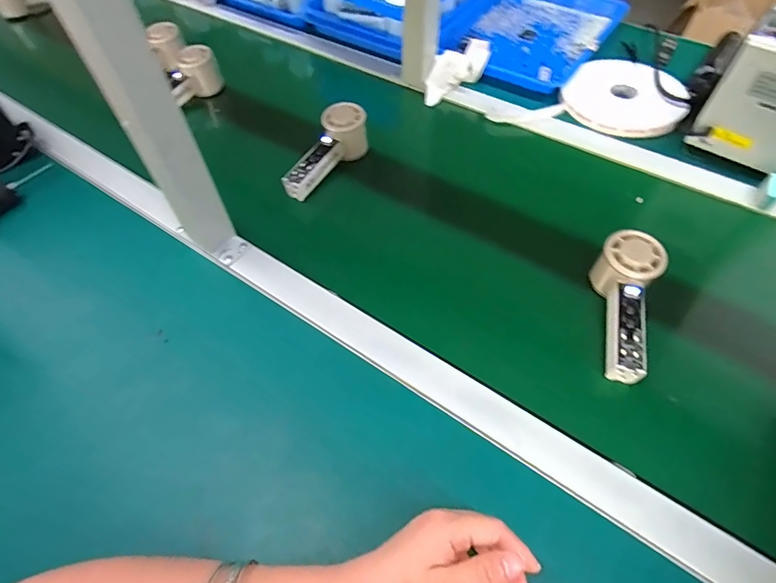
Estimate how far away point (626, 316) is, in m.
0.42
